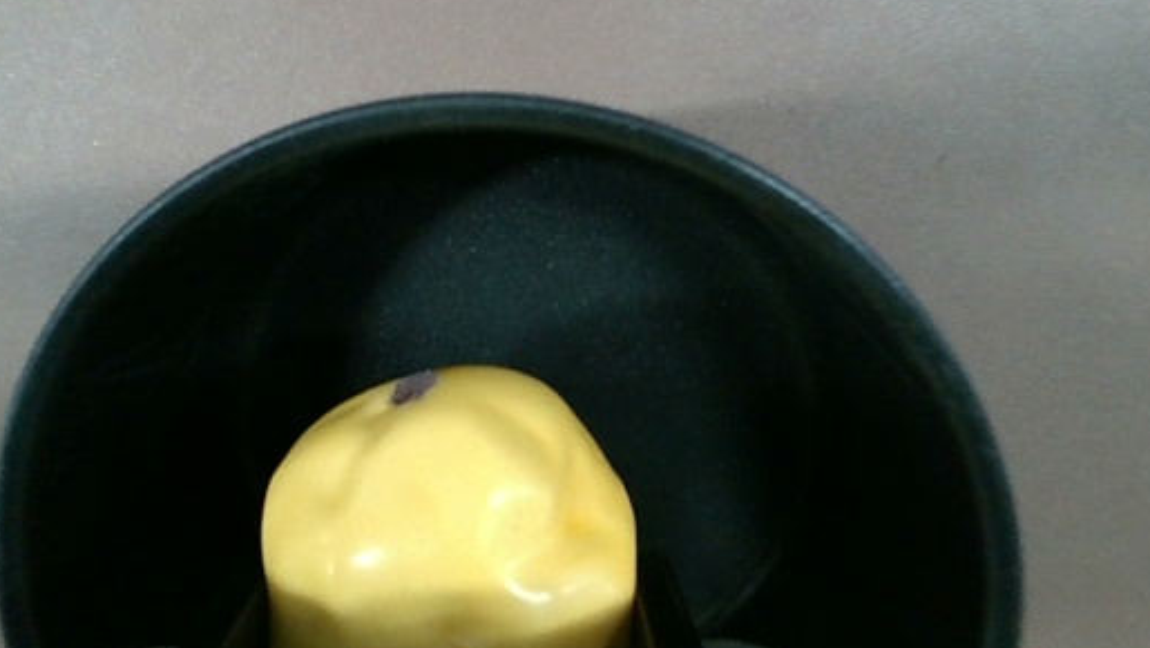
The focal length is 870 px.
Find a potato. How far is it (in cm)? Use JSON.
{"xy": [449, 595], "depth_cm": 12.8}
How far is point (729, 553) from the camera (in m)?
0.221
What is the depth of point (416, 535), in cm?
13.0
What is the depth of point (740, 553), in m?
0.221
